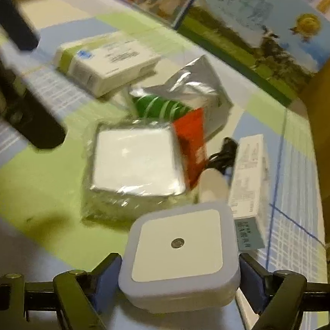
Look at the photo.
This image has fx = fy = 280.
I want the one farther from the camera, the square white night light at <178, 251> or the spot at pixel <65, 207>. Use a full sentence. Of the square white night light at <178, 251> and the spot at pixel <65, 207>, the more remote from the camera is the spot at pixel <65, 207>.
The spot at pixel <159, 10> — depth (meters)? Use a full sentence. From the viewpoint of this photo, the spot at pixel <159, 10> is 0.519 m away.
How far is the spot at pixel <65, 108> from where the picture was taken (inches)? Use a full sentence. Looking through the camera, the spot at pixel <65, 108> is about 9.7 in away.
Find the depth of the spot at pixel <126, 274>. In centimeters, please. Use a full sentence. The spot at pixel <126, 274> lies at roughly 12.0 cm from the camera.
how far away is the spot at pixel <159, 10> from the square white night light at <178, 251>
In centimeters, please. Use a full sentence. As the crow flies, the square white night light at <178, 251> to the spot at pixel <159, 10> is 52.9 cm.
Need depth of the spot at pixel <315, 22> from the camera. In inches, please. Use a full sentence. From where the picture was taken, the spot at pixel <315, 22> is about 16.6 in away.
